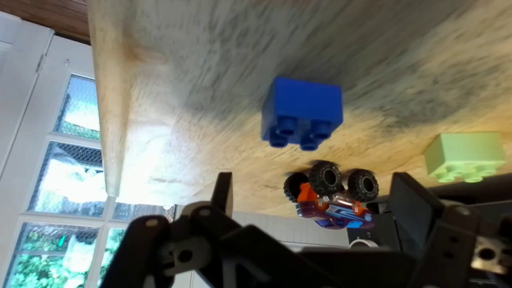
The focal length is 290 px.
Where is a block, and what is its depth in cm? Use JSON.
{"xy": [308, 99], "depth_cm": 13.2}
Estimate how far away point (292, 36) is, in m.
0.109
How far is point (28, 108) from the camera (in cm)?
134.7
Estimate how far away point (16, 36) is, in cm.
138.2
